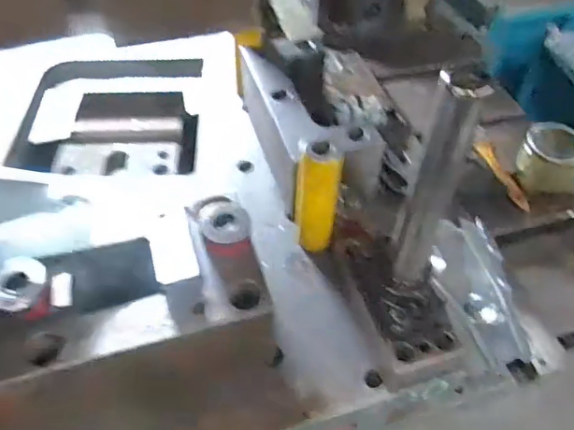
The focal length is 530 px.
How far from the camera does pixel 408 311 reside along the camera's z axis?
46.6 cm

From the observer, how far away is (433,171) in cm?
37.2

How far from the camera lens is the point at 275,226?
607mm

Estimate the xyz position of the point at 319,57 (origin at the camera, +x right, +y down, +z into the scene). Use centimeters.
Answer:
(4.1, -20.2, 67.4)

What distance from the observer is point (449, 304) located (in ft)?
2.095

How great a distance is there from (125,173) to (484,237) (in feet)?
1.603

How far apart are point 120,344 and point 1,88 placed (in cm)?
53.4

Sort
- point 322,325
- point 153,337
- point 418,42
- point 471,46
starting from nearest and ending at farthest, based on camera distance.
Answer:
point 153,337 < point 322,325 < point 418,42 < point 471,46

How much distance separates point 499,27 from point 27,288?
7.259 feet

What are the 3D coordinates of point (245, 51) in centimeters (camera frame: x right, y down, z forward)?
(-5.4, -21.2, 68.4)

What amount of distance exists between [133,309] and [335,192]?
22.1cm

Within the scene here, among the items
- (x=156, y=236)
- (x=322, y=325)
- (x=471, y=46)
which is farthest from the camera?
(x=471, y=46)

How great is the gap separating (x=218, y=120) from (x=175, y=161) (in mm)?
130

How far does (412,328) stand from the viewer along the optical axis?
18.41 inches

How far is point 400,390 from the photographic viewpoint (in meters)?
0.502

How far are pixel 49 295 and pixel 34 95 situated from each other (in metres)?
0.458

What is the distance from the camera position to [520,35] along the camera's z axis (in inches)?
81.54

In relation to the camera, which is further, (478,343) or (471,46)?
(471,46)

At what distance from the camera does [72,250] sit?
431 mm

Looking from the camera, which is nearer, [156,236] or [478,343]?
[156,236]

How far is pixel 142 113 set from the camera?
2.673 feet

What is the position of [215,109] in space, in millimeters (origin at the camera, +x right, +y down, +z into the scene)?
(-119, -175, 876)
